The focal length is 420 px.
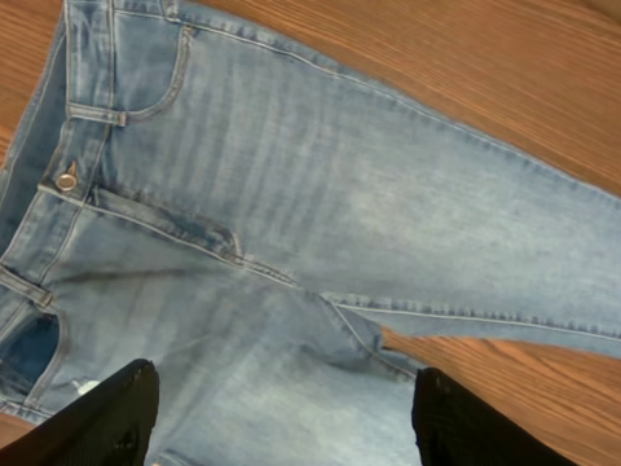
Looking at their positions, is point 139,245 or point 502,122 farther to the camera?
point 502,122

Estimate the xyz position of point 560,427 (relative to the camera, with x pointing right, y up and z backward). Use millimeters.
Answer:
(279, -218, -479)

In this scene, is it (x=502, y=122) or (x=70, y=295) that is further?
(x=502, y=122)

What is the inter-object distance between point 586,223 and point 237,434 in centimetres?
43.9

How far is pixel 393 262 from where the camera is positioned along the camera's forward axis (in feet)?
1.43

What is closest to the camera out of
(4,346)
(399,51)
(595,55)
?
(4,346)

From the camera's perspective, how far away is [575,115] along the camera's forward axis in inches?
18.66

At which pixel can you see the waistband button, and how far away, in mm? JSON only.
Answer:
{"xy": [65, 181], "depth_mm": 373}

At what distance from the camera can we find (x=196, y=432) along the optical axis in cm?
40.1

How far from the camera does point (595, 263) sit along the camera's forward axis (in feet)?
1.58

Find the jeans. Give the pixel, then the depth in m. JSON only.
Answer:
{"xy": [325, 206], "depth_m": 0.422}

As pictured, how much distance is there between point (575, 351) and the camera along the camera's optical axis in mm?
481

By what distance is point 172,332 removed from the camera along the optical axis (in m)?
0.40

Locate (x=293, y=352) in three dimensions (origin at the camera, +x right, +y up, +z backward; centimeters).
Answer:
(-1.8, -11.9, -41.8)

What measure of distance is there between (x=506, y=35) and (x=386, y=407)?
412 mm

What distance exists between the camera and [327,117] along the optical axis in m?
0.42

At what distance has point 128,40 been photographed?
38.2 centimetres

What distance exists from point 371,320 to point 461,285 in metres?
0.10
